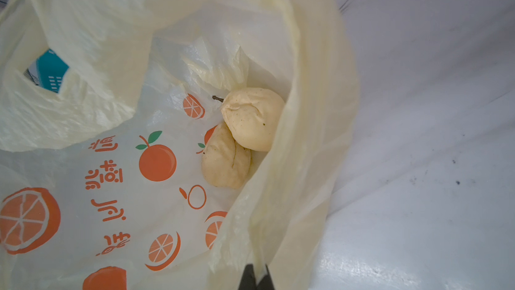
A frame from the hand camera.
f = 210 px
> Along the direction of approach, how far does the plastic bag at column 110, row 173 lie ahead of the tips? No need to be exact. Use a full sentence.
The approach depth from the fingertips to the plastic bag at column 110, row 173 is about 14 cm.
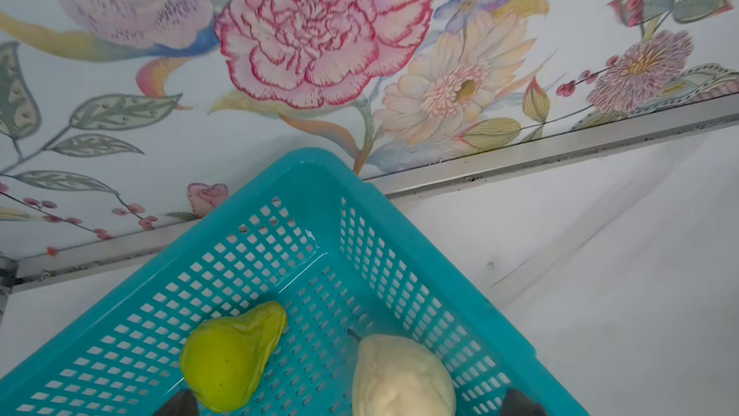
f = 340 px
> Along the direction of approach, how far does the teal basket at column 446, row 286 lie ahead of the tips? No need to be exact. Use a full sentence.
The approach depth from the fingertips to the teal basket at column 446, row 286 is about 10 cm.
